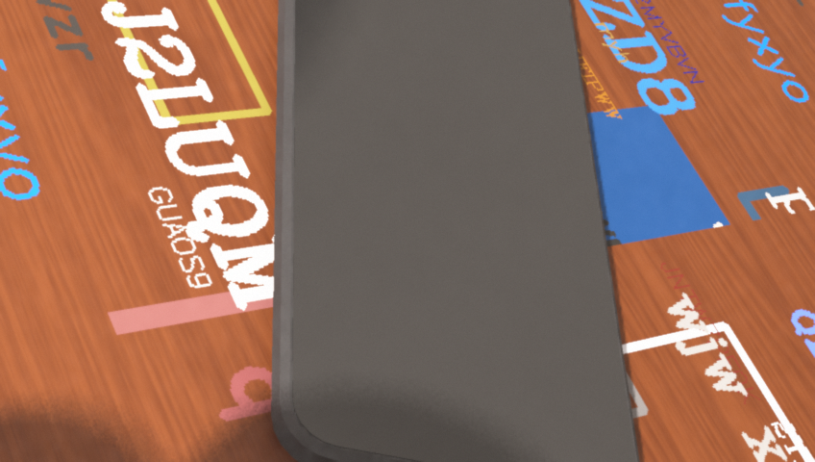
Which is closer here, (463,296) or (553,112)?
(463,296)

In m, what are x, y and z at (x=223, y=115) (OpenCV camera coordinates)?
(-0.040, -0.025, 0.351)

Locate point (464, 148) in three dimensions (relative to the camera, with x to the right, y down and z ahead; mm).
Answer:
(13, -19, 362)

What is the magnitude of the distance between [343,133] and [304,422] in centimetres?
7.6

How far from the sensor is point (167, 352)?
307mm

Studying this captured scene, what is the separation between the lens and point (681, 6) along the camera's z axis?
1.458 feet

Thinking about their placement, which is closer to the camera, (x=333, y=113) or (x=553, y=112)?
(x=333, y=113)

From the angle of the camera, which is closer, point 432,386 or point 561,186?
point 432,386

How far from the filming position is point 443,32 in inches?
15.12

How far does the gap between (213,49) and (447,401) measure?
102mm

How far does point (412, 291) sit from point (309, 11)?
3.09 inches

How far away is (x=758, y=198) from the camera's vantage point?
406 mm

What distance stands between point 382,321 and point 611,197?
87 mm

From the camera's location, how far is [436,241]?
0.341 m

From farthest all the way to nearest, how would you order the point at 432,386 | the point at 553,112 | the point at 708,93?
1. the point at 708,93
2. the point at 553,112
3. the point at 432,386

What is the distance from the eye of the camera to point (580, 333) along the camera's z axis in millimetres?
341

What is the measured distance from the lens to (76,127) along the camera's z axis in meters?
0.332

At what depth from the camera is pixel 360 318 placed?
0.320 m

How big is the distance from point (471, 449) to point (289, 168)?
7.2 centimetres

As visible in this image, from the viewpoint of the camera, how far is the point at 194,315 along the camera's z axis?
1.032 feet

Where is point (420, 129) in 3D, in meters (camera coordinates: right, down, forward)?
(0.003, -0.023, 0.360)

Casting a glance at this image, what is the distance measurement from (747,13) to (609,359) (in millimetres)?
155

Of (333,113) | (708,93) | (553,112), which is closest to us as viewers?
(333,113)
